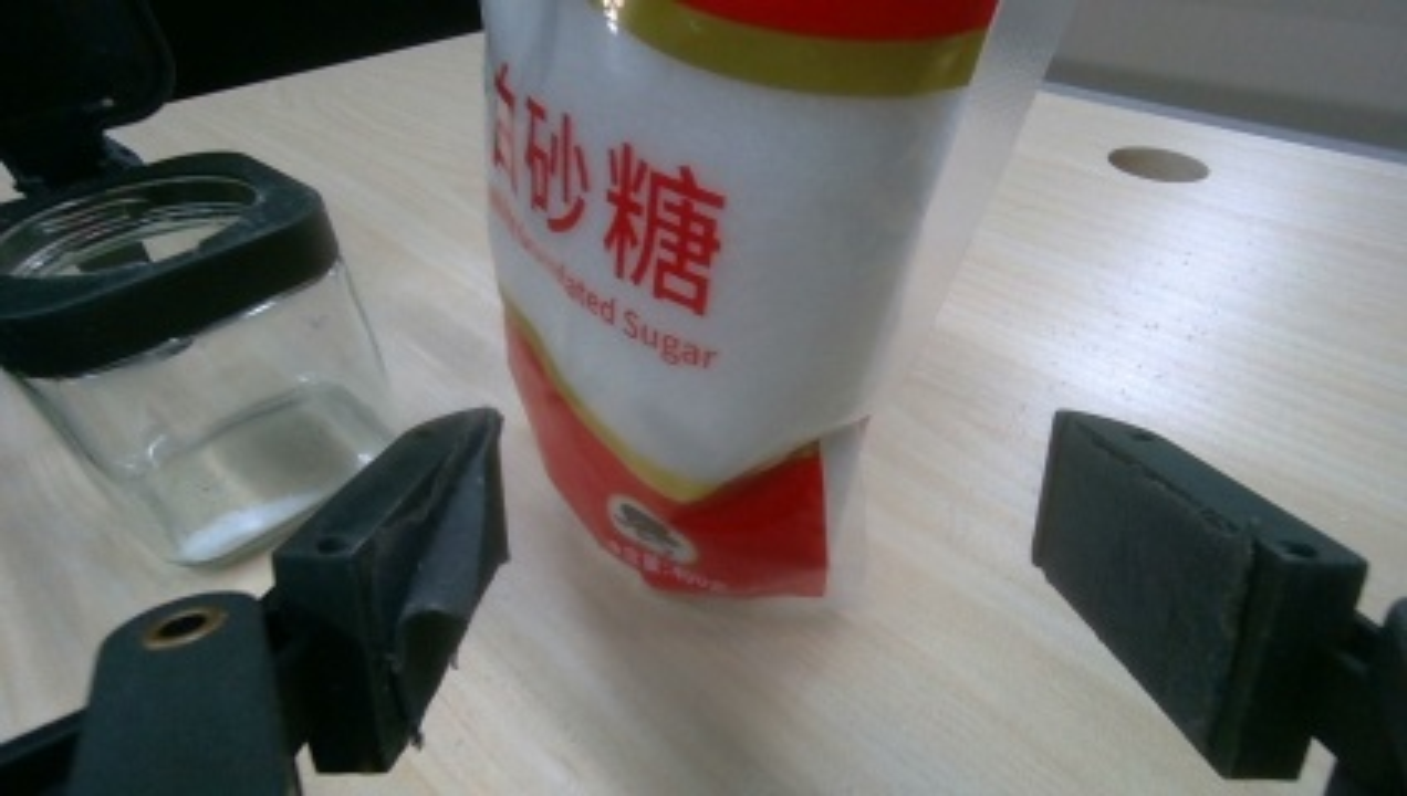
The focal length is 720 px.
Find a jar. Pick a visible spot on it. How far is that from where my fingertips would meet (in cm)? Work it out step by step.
Where the fingertips would meet: at (759, 439), depth ≈ 11.2 cm
Jar: at (187, 343), depth ≈ 15.9 cm
Forward = object depth - fingertip depth = 15.9 - 11.2 = 4.7 cm
Right of the fingertips ≈ -12.3 cm
Down from the fingertips ≈ -1.9 cm
Straight-line distance = √(forward² + right² + down²) = √(4.7² + (-12.3)² + (-1.9)²) = 13.3 cm
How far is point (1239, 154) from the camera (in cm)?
39.6
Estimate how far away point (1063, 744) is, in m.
0.15
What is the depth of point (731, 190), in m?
0.10
